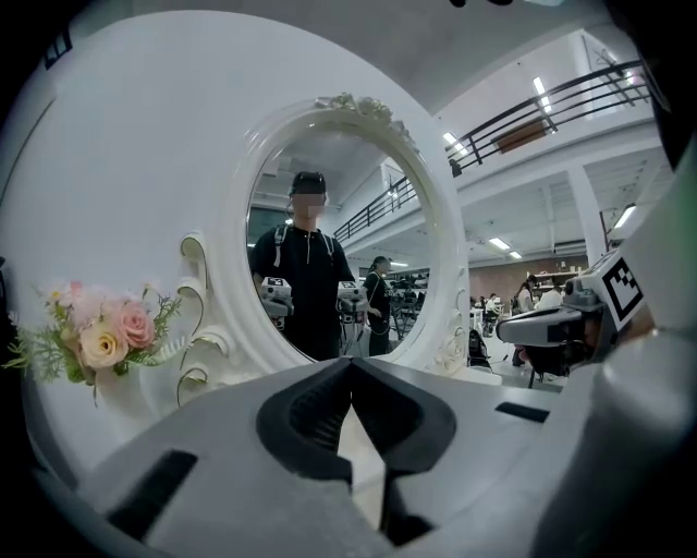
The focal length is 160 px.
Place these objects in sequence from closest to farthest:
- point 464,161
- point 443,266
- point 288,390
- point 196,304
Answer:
point 288,390
point 196,304
point 443,266
point 464,161

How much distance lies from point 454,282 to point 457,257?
7.9cm

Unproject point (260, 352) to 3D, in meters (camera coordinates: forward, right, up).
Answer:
(0.192, -0.116, -0.098)

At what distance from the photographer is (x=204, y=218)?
172mm

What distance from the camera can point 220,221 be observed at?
0.597 ft

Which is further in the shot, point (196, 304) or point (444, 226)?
point (444, 226)

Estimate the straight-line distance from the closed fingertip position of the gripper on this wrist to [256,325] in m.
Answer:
0.154

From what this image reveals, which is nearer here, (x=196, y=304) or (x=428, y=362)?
(x=196, y=304)

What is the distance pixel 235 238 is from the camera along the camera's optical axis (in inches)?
7.70

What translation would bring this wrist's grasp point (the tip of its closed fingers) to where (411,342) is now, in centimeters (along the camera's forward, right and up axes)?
(25.0, 14.0, -9.9)

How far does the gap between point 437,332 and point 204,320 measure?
17.66 inches

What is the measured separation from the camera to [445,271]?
41.6 cm

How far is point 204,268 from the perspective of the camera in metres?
0.170

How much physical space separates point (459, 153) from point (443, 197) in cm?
335.8

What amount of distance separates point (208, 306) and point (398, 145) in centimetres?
55.9

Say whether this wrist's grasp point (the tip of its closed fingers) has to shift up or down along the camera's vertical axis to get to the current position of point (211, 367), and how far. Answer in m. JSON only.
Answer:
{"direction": "down", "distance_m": 0.070}

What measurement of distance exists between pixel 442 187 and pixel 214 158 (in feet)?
1.802

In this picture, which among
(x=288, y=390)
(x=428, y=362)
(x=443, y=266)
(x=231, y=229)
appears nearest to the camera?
(x=288, y=390)

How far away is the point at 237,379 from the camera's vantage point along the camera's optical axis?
0.587 ft

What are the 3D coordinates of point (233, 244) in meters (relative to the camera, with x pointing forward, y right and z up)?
(0.192, -0.154, 0.045)

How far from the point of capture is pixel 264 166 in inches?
9.21

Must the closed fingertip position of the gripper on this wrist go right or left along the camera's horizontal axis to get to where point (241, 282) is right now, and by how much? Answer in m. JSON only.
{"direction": "left", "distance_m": 0.148}

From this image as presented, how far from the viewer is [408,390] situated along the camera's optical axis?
0.061 meters

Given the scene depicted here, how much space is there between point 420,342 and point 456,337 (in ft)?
0.512

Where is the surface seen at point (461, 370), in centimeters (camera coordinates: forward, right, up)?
(41.6, 35.2, -28.7)

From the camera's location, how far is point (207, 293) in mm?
172
